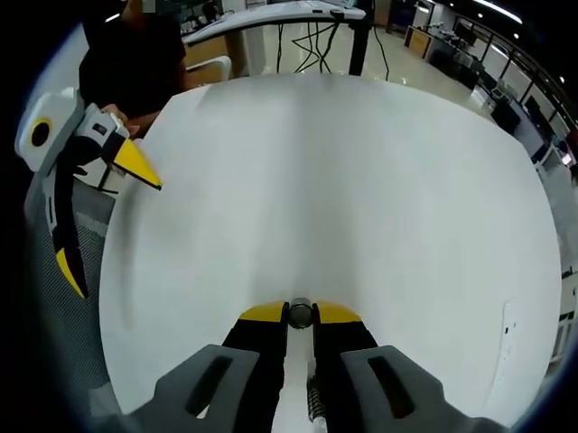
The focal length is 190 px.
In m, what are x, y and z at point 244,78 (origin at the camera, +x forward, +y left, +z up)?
(0.290, 0.104, 0.281)

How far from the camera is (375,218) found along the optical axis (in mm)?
174

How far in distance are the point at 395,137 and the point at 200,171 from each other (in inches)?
10.00

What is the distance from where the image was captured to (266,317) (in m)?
0.085

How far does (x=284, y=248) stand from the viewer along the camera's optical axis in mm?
165

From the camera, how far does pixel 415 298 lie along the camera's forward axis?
144 mm

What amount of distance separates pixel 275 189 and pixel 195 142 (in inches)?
5.72

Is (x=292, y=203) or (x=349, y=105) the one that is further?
(x=349, y=105)

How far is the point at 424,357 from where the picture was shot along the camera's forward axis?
11.8 cm

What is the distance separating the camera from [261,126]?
0.738 feet

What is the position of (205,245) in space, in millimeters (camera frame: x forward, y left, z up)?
(166, 87, -24)

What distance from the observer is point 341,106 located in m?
0.242

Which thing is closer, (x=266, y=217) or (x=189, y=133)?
(x=266, y=217)

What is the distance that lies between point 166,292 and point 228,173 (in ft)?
0.470

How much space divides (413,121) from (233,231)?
1.007ft

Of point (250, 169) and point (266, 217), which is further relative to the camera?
point (250, 169)

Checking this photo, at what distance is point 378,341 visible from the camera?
0.430 ft
